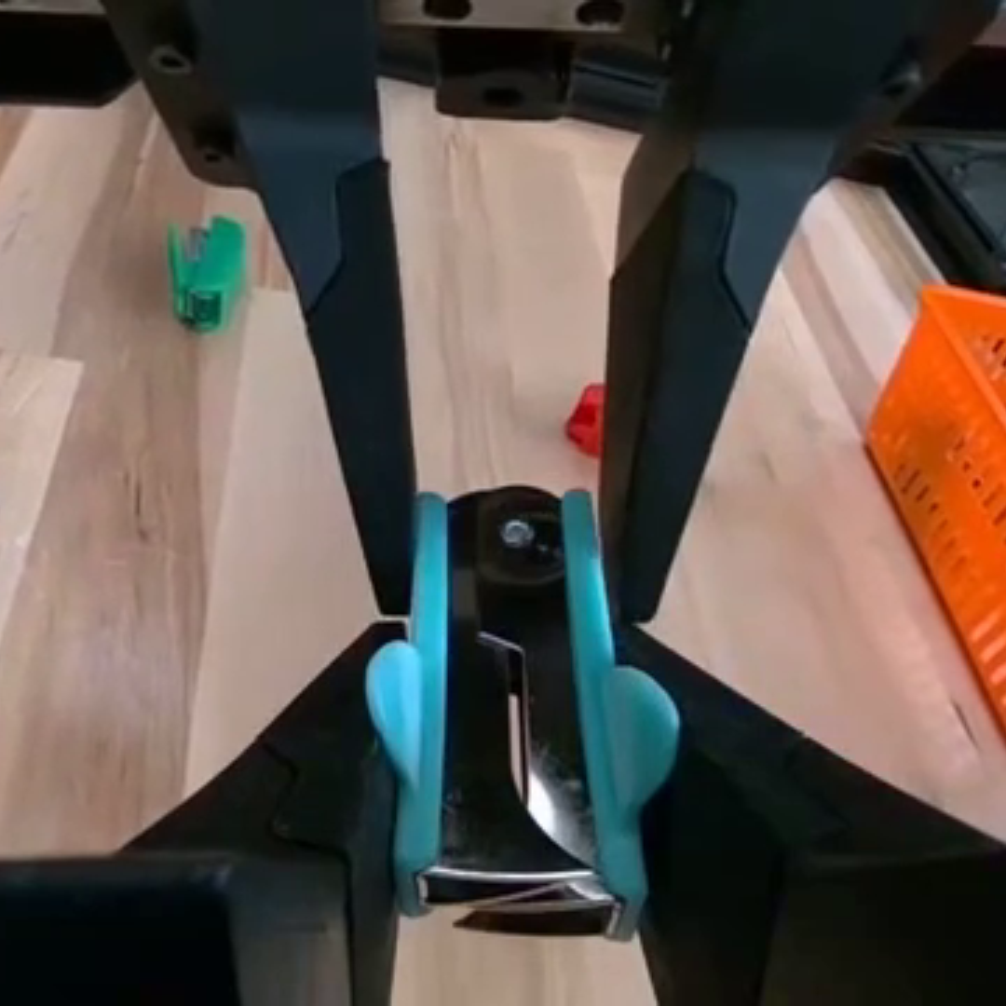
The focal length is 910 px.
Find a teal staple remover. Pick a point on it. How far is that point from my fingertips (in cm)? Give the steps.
Where the fingertips would meet: pixel (514, 657), depth ≈ 10.9 cm
Teal staple remover: pixel (529, 730), depth ≈ 8.9 cm
Forward = object depth − fingertip depth = 8.9 − 10.9 = -2.0 cm
Right of the fingertips ≈ 0.0 cm
Down from the fingertips ≈ 0.4 cm
Total distance = √(forward² + right² + down²) = √((-2.0)² + 0.0² + 0.4²) = 2.0 cm
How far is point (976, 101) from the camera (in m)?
0.13
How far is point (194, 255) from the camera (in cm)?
28.2
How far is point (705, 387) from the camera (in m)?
0.11
